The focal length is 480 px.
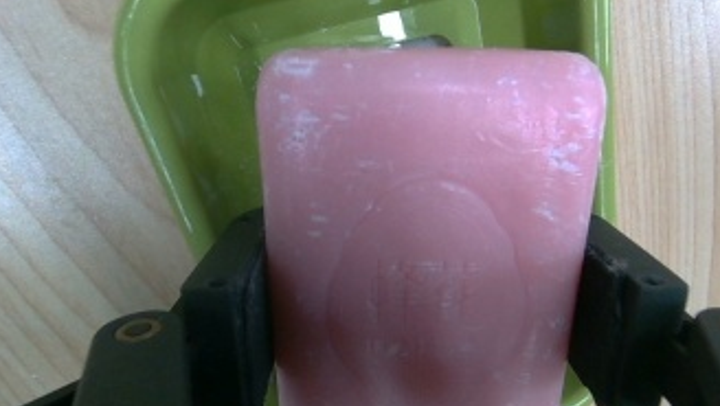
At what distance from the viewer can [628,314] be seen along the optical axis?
0.233ft

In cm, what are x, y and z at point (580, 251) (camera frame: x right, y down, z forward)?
(3.7, 0.8, 7.8)

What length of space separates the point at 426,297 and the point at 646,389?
38mm

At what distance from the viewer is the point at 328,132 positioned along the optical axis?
2.88 inches

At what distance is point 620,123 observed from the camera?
13.7cm

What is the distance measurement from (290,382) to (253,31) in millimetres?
75

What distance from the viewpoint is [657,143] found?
14.0cm

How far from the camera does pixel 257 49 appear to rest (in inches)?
4.38

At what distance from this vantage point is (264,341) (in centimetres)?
8.2

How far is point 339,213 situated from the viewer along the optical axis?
0.076 metres

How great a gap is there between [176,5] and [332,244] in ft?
0.155

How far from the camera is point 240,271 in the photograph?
0.247ft

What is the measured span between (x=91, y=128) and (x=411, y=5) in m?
0.083

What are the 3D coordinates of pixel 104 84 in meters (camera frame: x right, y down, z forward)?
(-0.061, -0.028, 0.118)

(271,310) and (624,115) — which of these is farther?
(624,115)

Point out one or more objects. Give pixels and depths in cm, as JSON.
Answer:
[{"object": "pink soap", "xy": [426, 251], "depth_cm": 7.7}]

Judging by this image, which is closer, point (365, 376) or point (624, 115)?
point (365, 376)

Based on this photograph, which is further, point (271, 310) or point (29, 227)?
point (29, 227)
